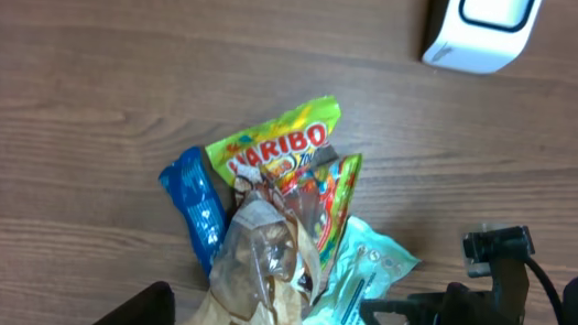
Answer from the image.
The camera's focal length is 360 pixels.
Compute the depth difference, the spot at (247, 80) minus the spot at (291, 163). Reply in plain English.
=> Around 0.056 m deeper.
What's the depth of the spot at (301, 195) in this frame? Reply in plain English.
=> 0.339 m or so.
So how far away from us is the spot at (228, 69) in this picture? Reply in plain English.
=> 0.394 m, roughly.
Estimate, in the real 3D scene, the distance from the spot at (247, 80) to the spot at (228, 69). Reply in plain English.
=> Close to 0.023 m.
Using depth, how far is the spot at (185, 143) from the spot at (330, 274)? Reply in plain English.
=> Approximately 0.208 m.
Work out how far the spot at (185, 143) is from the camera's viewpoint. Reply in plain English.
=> 0.389 m or so.
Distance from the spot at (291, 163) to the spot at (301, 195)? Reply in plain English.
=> Just about 0.032 m.
